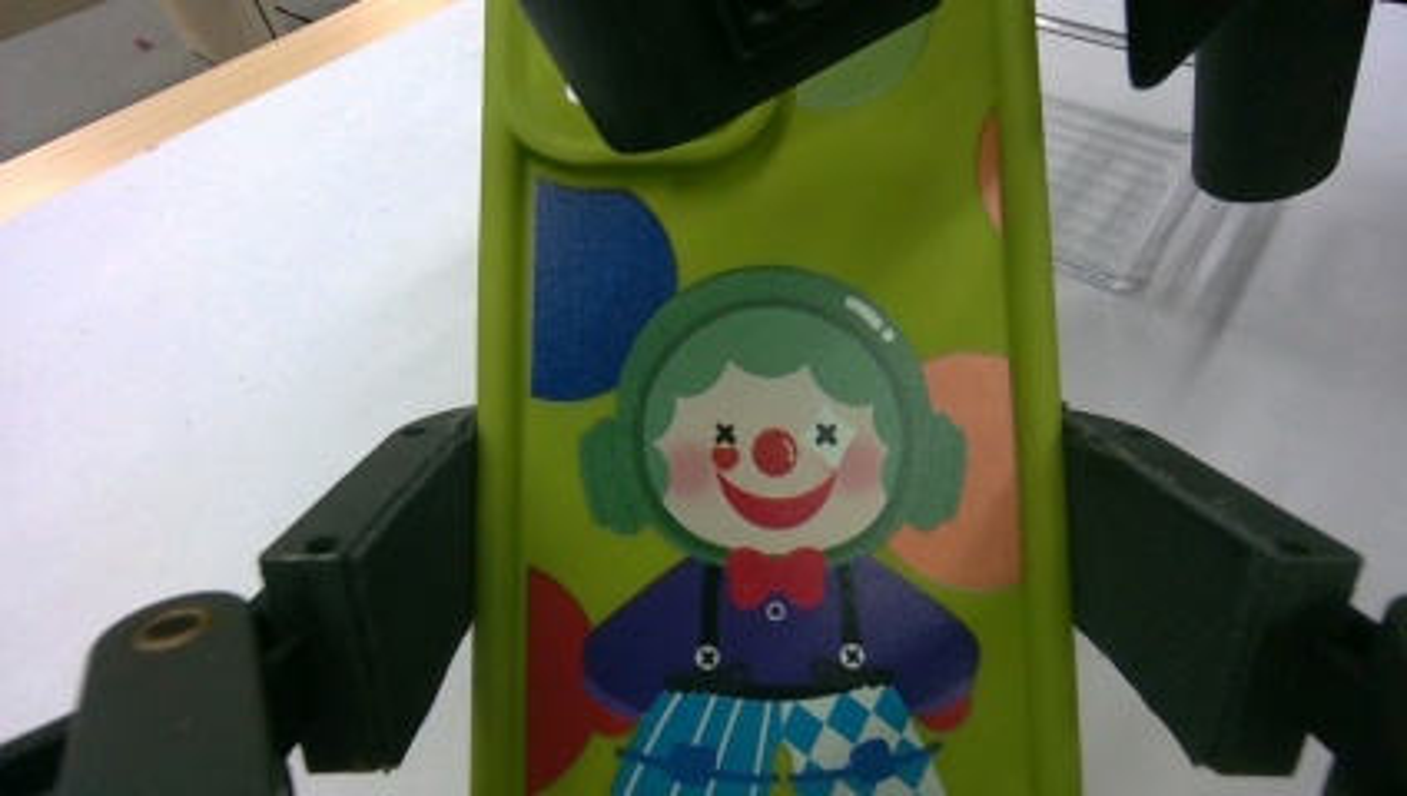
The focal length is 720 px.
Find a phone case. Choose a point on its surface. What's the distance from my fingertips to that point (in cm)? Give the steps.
Where the fingertips would meet: pixel (765, 445), depth ≈ 11.4 cm
Phone case: pixel (774, 595), depth ≈ 8.3 cm
Ahead = object depth - fingertip depth = 8.3 - 11.4 = -3.1 cm
Right of the fingertips ≈ -0.1 cm
Down from the fingertips ≈ 1.5 cm
Total distance = sqrt(ahead^2 + right^2 + down^2) = sqrt((-3.1)^2 + (-0.1)^2 + 1.5^2) = 3.4 cm
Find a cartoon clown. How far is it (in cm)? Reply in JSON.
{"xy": [778, 661], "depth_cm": 8.2}
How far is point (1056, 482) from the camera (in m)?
0.085
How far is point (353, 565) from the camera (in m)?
0.061
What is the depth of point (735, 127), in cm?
8.5
